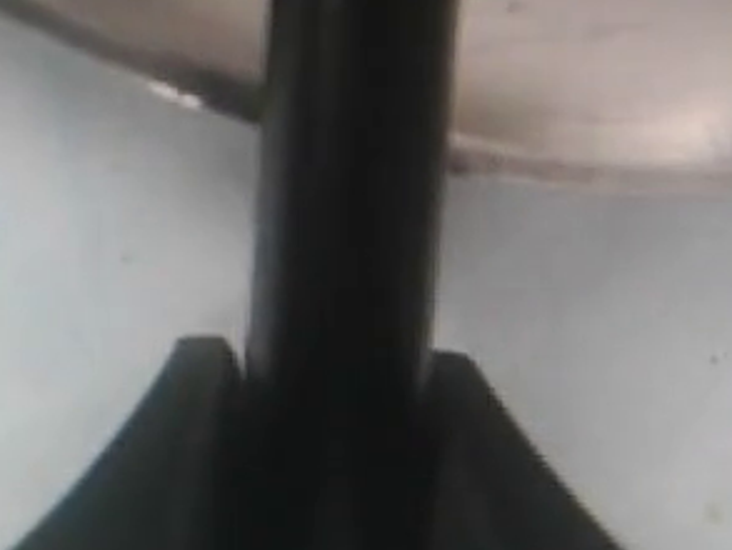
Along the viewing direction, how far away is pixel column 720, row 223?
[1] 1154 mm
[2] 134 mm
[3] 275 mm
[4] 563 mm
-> 2
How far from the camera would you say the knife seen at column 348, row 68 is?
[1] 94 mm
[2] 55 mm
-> 1
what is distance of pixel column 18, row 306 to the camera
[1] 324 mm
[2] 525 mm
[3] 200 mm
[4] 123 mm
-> 4
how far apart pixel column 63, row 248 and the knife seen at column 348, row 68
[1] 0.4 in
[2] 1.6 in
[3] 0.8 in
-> 2
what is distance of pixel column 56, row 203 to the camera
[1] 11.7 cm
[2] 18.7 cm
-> 1
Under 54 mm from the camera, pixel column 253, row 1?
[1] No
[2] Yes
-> 1
